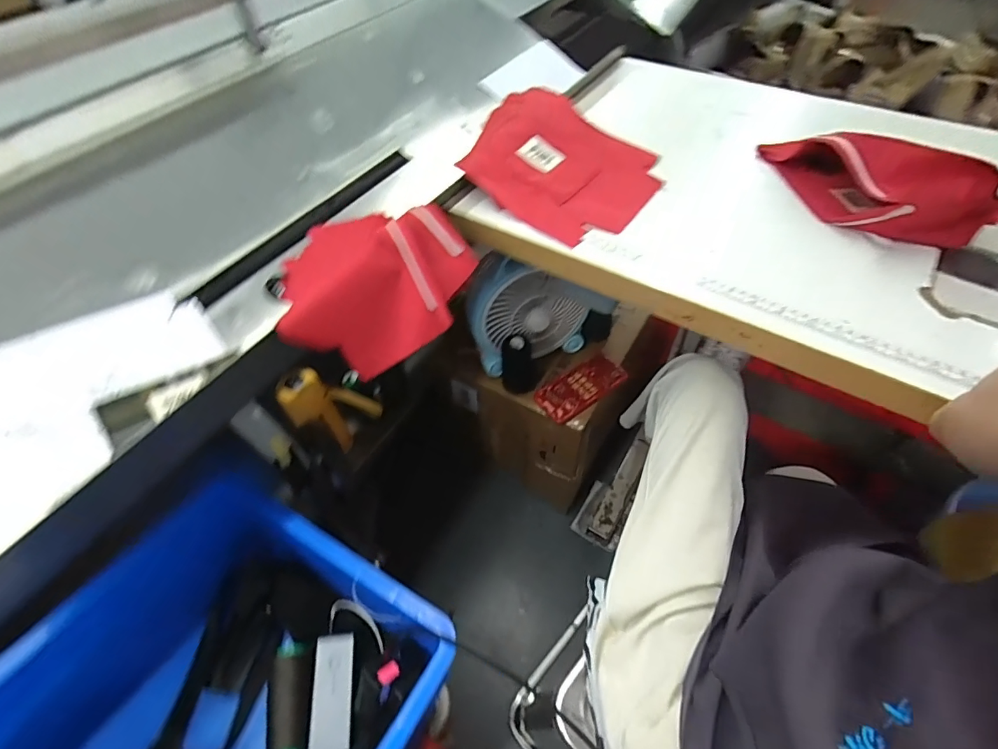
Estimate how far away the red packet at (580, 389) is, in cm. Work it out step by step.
Edge pixels: (544, 413), (616, 364)
Real size ≈ 15.2 cm
Size in pixels = sqrt((616 - 544)^2 + (413 - 364)^2) = 87 px
Focal length ≈ 460 px
Distance from the camera = focal length * real size / size in pixels = 460 * 15.2 / 87 = 80.4 cm
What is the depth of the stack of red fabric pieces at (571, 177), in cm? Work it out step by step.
Edge pixels: (486, 121), (635, 217)
Real size ≈ 21.9 cm
Size in pixels = sqrt((635 - 486)^2 + (217 - 121)^2) = 177 px
Distance from the camera = focal length * real size / size in pixels = 460 * 21.9 / 177 = 56.9 cm
